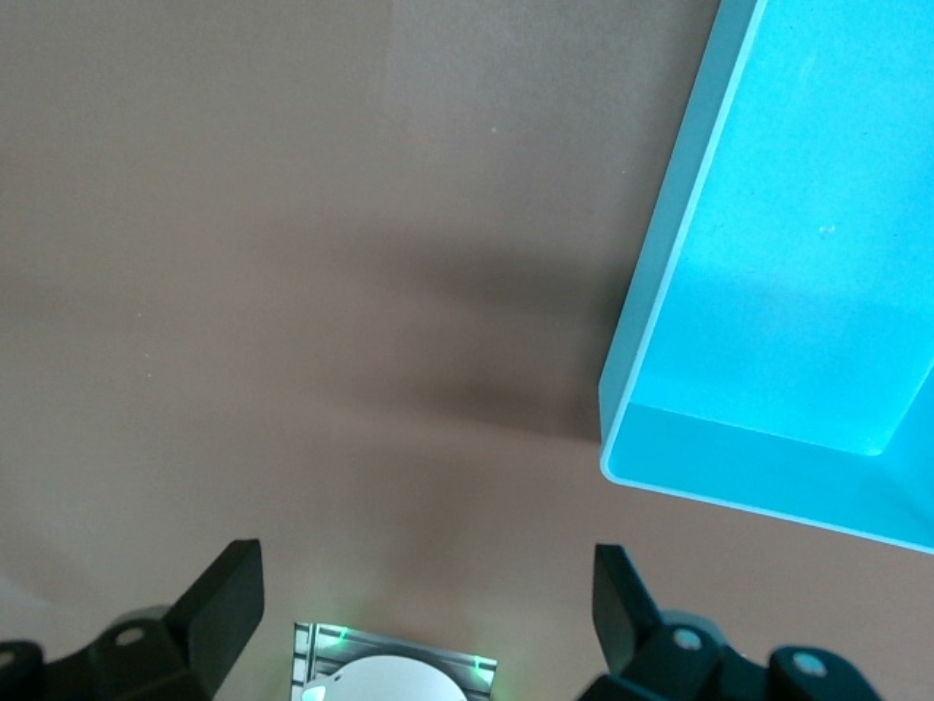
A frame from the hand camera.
<question>Distance from the end of the fingers to the turquoise bin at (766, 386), please.
(a) 33.5cm
(b) 71.1cm</question>
<answer>a</answer>
